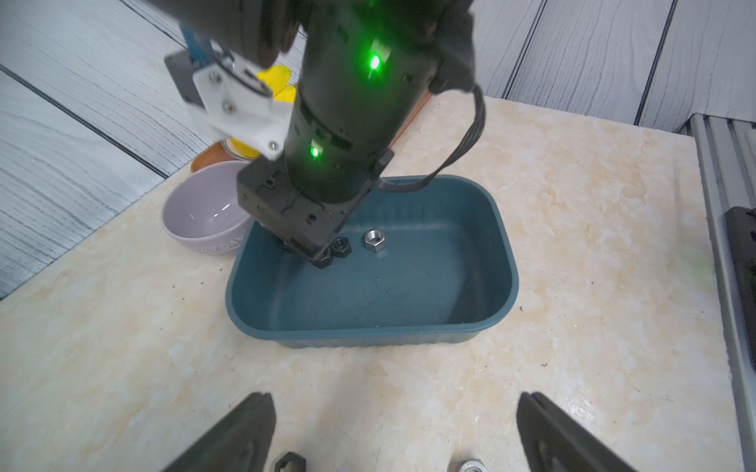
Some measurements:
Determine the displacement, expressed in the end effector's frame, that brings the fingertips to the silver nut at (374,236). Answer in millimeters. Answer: left by 14 millimeters, down by 40 millimeters, forward by 217 millimeters
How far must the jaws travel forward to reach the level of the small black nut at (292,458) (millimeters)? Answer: approximately 47 millimeters
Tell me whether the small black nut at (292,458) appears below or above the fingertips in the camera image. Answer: below
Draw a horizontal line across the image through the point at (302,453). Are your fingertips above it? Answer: yes
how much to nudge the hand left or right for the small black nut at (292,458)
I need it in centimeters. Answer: left by 7.0 centimeters
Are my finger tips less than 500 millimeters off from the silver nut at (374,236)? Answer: yes
